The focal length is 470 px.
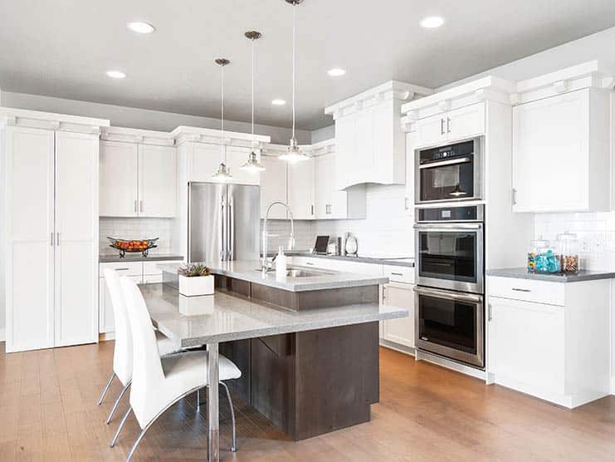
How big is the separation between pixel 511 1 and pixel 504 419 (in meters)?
2.80

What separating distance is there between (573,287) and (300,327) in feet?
6.80

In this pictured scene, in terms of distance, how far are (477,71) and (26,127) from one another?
4.58m

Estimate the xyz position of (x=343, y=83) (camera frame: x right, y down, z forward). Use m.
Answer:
(0.38, -1.55, 4.96)

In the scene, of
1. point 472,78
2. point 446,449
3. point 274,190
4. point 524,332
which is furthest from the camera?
point 274,190

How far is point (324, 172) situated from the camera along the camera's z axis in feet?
21.5

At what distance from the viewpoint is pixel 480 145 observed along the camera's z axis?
3839 millimetres

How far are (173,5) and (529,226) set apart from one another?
334 cm

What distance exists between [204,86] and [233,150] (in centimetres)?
110

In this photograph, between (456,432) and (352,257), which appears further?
(352,257)

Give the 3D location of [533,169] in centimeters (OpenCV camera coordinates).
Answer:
(183, -49, 380)

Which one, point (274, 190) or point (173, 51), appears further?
point (274, 190)

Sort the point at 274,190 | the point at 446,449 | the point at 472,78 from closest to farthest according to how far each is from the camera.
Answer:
the point at 446,449 < the point at 472,78 < the point at 274,190

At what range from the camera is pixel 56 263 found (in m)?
5.01

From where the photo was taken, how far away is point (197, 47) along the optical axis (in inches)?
158

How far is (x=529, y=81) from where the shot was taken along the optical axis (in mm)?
3745

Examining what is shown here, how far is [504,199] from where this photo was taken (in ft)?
12.8

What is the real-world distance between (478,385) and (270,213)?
151 inches

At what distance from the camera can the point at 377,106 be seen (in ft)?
16.7

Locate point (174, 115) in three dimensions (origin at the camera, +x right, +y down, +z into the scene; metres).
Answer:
(-1.76, -1.54, 6.27)

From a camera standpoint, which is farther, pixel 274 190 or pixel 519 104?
pixel 274 190

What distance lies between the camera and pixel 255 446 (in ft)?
8.89

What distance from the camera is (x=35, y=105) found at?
215 inches
